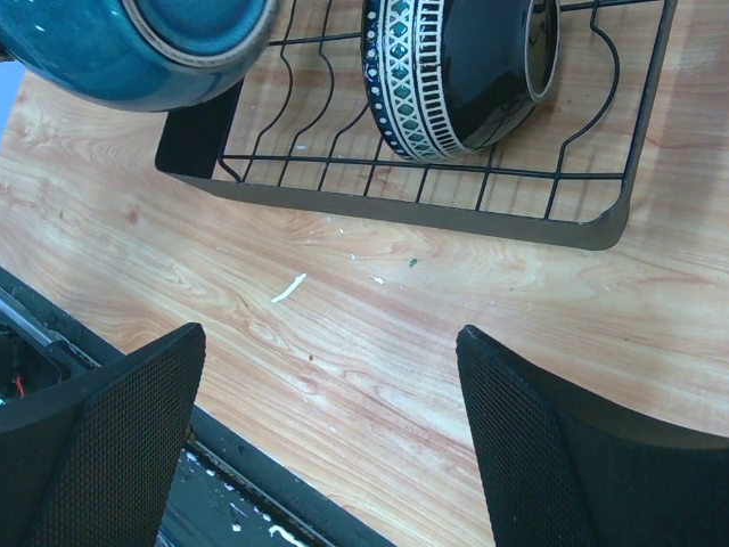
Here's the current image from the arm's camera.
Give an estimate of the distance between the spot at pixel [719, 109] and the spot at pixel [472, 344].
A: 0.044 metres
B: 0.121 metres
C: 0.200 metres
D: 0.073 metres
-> C
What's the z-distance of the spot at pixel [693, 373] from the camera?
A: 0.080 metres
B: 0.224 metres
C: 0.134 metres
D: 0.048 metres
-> B
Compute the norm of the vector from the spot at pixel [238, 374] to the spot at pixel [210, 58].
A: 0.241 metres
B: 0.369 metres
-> A
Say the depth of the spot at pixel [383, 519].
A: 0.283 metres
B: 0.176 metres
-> A
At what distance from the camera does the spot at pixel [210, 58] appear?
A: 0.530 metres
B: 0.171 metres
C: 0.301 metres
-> B
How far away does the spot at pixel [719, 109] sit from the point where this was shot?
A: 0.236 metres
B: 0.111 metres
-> A
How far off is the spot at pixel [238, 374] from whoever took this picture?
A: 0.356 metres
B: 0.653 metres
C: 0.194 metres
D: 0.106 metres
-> A
